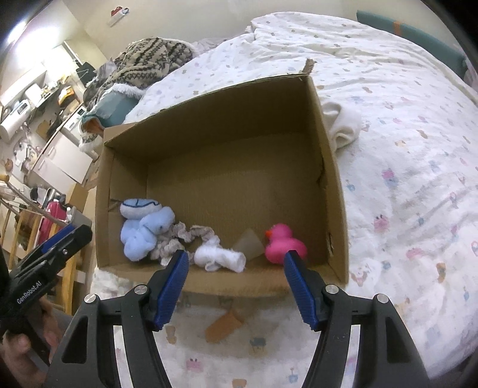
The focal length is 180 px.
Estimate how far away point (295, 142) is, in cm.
22.5
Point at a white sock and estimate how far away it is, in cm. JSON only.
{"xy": [221, 258], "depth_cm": 19.2}
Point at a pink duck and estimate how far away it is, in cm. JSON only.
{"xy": [284, 243], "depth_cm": 18.0}
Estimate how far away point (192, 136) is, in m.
0.234
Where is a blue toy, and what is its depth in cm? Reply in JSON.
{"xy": [143, 236], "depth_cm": 21.3}
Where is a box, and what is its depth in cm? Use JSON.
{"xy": [326, 155], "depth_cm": 13.2}
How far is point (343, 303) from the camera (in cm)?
6.3
